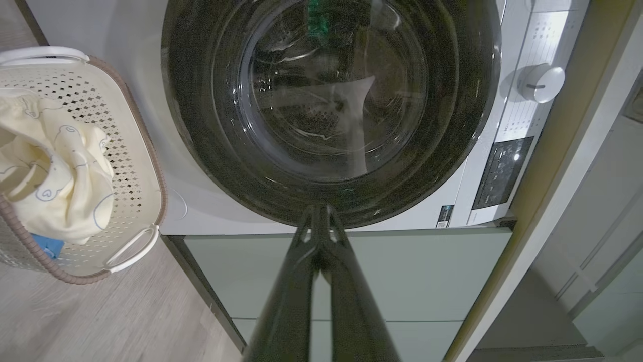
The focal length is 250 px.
**Question:** At what distance from the camera does the knob at x=542, y=83 appear?
**Answer:** 336mm

**Question:** How far do you reckon point x=263, y=169 is from the knob at x=542, y=83?
**Answer:** 457mm

**Question:** Estimate how far from the lens point x=483, y=233 is.
**Answer:** 524mm

**Question:** How far is point x=232, y=38 from me, looking through this camera?
**Answer:** 355mm

**Question:** Say the depth of point x=587, y=60.
**Answer:** 314mm

**Question:** how far is it point x=587, y=60 to point x=232, y=38
**Answer:** 501mm

**Question:** Point x=201, y=248 — depth?
**Answer:** 675mm

